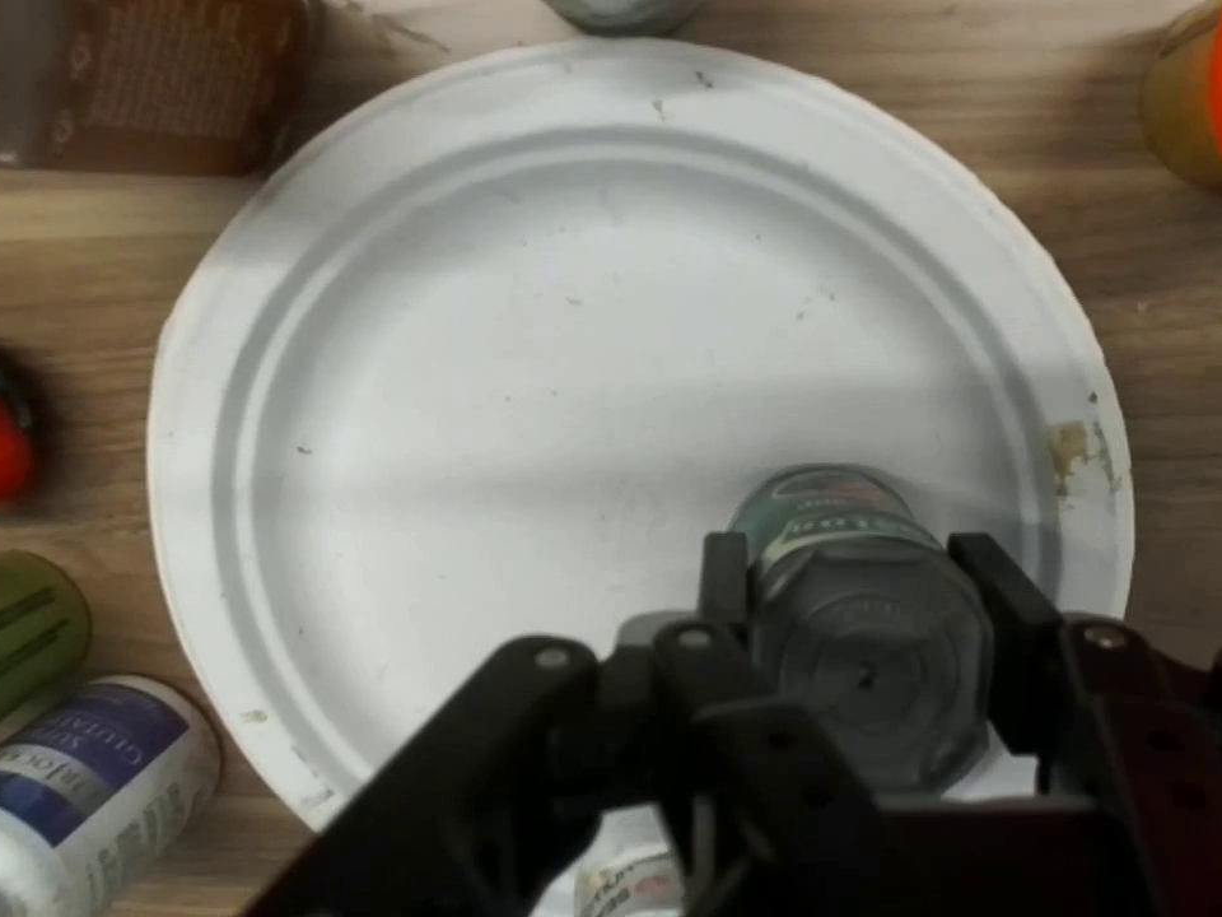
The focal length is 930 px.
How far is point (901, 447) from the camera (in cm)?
21.0
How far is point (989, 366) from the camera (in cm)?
18.8
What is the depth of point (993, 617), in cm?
14.7
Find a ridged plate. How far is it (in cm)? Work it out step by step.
Pixel: (550, 358)
Edges: (150, 509), (1057, 268)
Size in the image = √((1057 − 150)² + (509 − 268)²) = 938 px
True size ≈ 20.5 cm
Distance from the camera = focal length × true size ÷ size in the image = 930 × 20.5 ÷ 938 = 20.3 cm
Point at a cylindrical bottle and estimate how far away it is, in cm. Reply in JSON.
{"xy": [867, 682], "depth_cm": 14.8}
